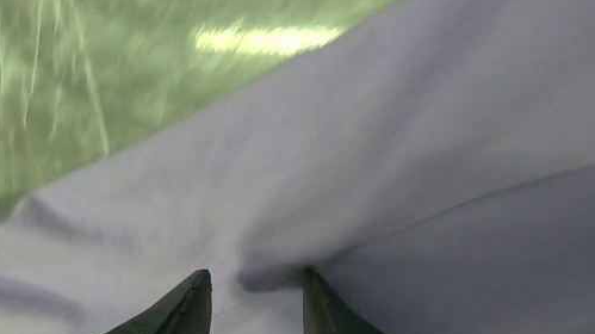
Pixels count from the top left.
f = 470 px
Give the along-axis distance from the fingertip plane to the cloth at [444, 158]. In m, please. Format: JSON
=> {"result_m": 0.009}
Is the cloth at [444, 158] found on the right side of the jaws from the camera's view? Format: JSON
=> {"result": true}
